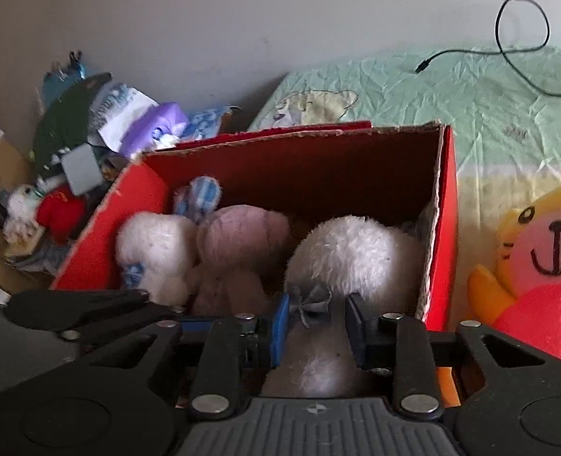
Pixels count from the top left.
Compare the depth of the spot at (265, 172) and the spot at (527, 269); which is closer to the camera?
Answer:
the spot at (527, 269)
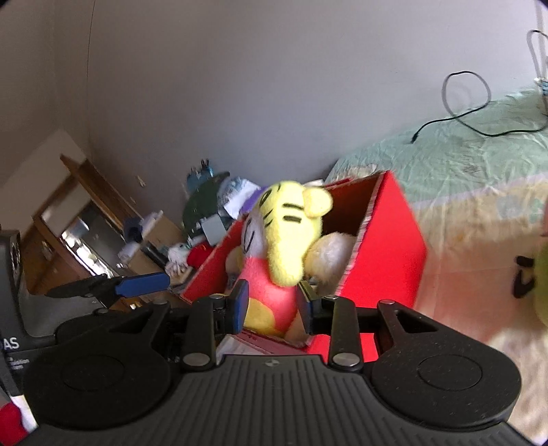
Compare the depth of the spot at (90, 169) and the spot at (319, 90); which is closer to the camera?
Answer:
the spot at (319, 90)
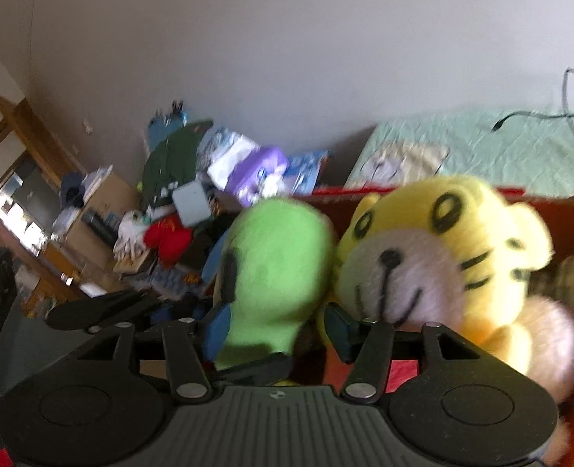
Compare the depth of the spot at (154, 301) and the spot at (509, 335); which is closer to the camera?
Answer:
the spot at (509, 335)
